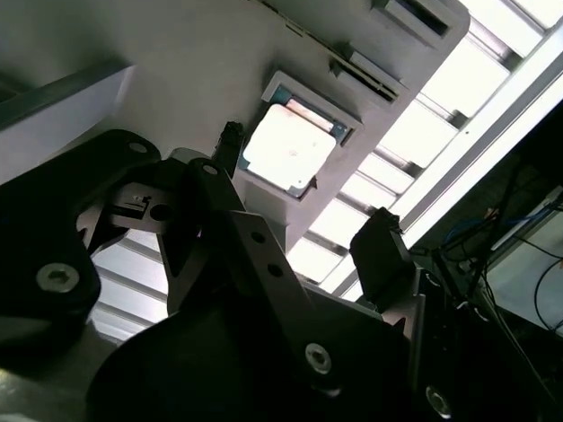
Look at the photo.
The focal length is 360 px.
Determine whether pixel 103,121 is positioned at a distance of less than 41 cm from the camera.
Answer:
yes
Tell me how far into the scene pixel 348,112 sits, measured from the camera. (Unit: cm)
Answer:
19.9 cm
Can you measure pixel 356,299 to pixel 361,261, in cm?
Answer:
16.9 cm
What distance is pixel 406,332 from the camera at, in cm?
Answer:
9.1 cm
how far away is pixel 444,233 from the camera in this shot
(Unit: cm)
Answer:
127.2 cm
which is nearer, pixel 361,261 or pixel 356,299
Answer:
pixel 361,261
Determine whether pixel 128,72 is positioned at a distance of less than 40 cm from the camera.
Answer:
yes
